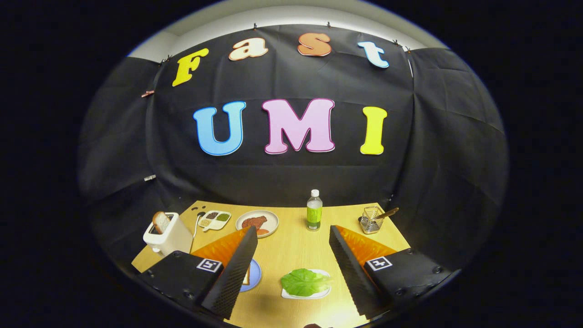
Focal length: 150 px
Euclidean distance the counter near 291,248 to the spot at 268,219 = 233 mm
point-to-point distance the spot at 195,238–the leafy greens near 304,281 = 516 mm
the spot at 227,272 vs the counter near 291,248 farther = The counter near 291,248
the leafy greens near 304,281 distance to camera = 315 mm
distance camera to the spot at 268,219 = 683 mm
